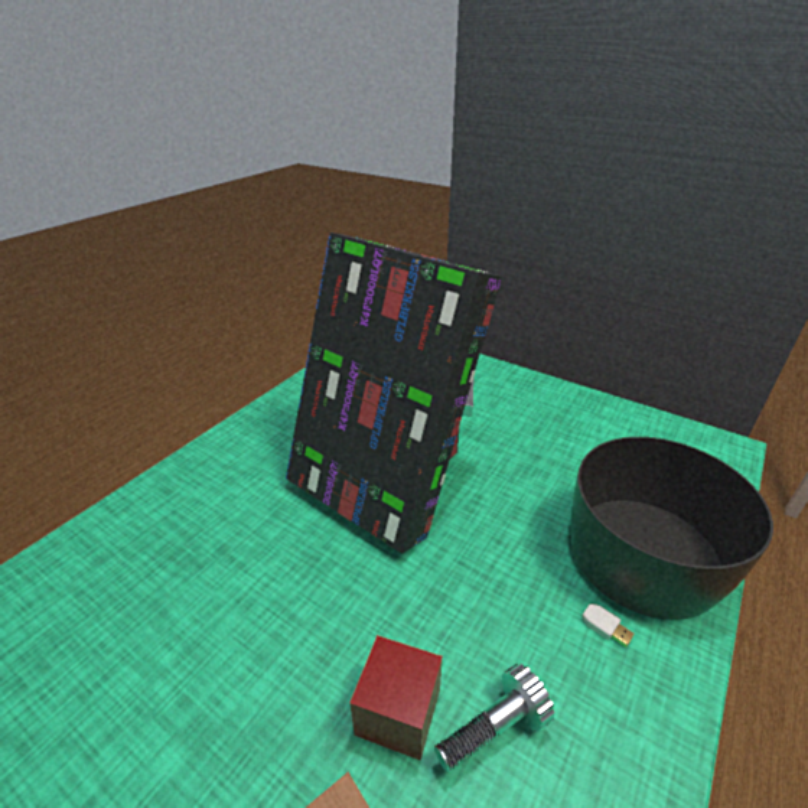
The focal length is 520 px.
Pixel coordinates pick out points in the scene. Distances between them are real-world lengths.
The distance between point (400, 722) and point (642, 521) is 291 millimetres.
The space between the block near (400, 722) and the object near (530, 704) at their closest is 7 millimetres.
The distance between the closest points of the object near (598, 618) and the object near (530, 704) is 76 millimetres.
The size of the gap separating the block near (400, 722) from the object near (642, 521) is 146 millimetres.
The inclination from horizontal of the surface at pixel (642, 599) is 81°.
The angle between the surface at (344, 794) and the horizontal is 0°.
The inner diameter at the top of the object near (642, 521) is 136 millimetres.
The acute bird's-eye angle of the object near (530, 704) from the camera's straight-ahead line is 59°.
